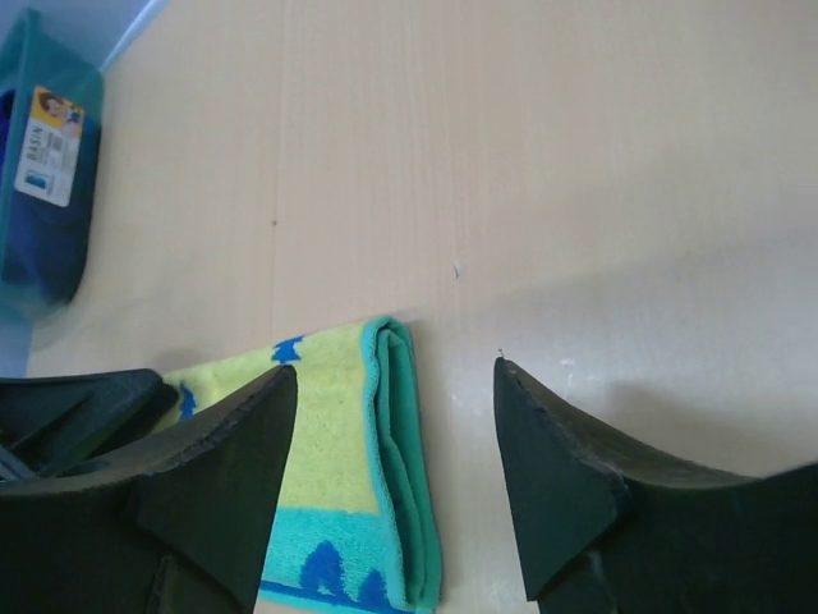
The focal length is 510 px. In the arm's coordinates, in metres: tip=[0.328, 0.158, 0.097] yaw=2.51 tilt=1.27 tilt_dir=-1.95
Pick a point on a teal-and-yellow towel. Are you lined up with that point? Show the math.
Teal-and-yellow towel: at (353, 543)
Going straight down, the gripper lands at: (512, 399)
Offset right in the image ≈ -0.077 m
Offset up in the image ≈ -0.056 m
Image right, in the arm's axes = (cos(yaw), sin(yaw)) = (cos(2.51), sin(2.51)) = (-0.807, 0.590)
Image up, in the arm's axes = (-sin(yaw), cos(yaw)) = (-0.590, -0.807)
Move = offset right × image right + offset up × image up = -0.077 × (-0.807, 0.590) + (-0.056) × (-0.590, -0.807) = (0.095, 0.000) m
Target = tip + move = (0.328, 0.158) + (0.095, 0.000) = (0.423, 0.158) m
Distance to move = √(0.095² + 0.000²) = 0.095 m
Lined up (within 0.02 m)? 0.095 ≥ 0.02, so no
